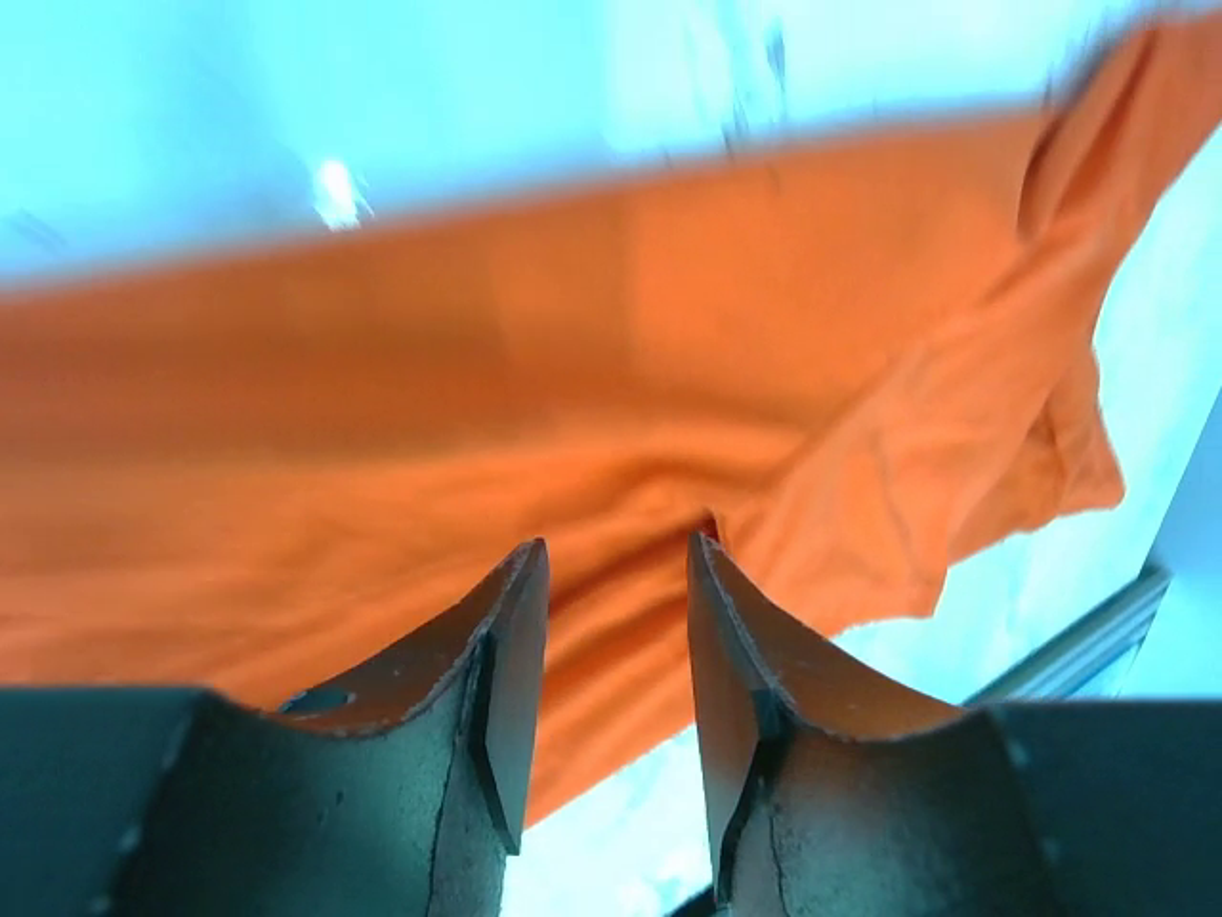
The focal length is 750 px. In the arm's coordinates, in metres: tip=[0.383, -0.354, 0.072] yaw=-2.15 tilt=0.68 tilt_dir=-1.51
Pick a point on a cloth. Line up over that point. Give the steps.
Cloth: pixel (816, 348)
Going straight down, the gripper lands at: (503, 454)
Offset right in the image ≈ 0.097 m
Offset up in the image ≈ 0.011 m
Image right, in the arm's axes = (cos(yaw), sin(yaw)) = (cos(-2.15), sin(-2.15)) = (-0.547, -0.837)
Image up, in the arm's axes = (-sin(yaw), cos(yaw)) = (0.837, -0.547)
Move = offset right · image right + offset up · image up = 0.097 · (-0.547, -0.837) + 0.011 · (0.837, -0.547) = (-0.044, -0.087) m
Target = tip + move = (0.383, -0.354) + (-0.044, -0.087) = (0.339, -0.441) m
Length of the move = √((-0.044)² + (-0.087)²) = 0.097 m
Lined up to begin with (within 0.02 m)? 0.097 ≥ 0.02, so no
